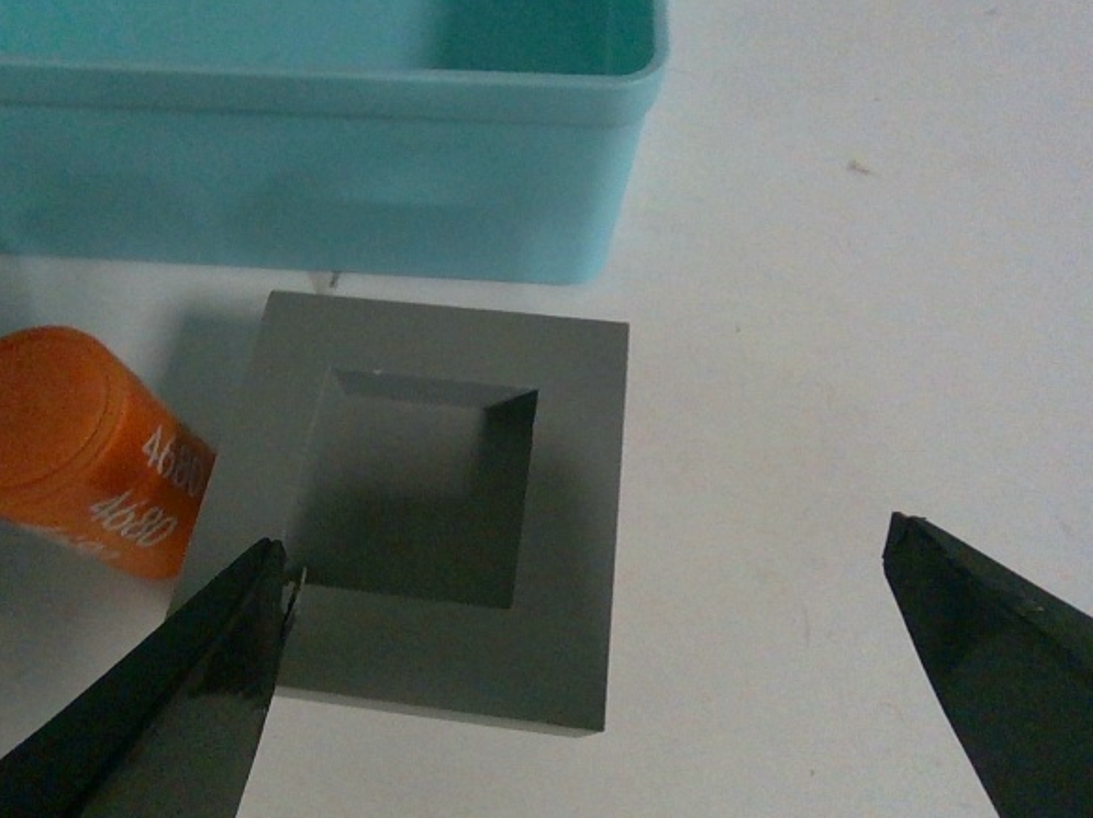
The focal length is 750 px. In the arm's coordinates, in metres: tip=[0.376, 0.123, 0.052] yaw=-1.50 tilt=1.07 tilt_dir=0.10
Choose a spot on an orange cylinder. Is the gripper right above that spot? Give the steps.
Orange cylinder: pixel (56, 447)
Spot straight below the gripper: (548, 626)
Gap right in the image ≈ -0.110 m
Gap up in the image ≈ 0.040 m
Image right, in the arm's axes = (cos(yaw), sin(yaw)) = (cos(-1.50), sin(-1.50)) = (0.071, -0.997)
Image up, in the arm's axes = (-sin(yaw), cos(yaw)) = (0.997, 0.071)
Move = gap right × image right + gap up × image up = -0.110 × (0.071, -0.997) + 0.040 × (0.997, 0.071) = (0.032, 0.113) m
Target = tip + move = (0.376, 0.123) + (0.032, 0.113) = (0.408, 0.236) m
Distance to move = √(0.032² + 0.113²) = 0.117 m
Lined up (within 0.02 m)? 0.117 ≥ 0.02, so no
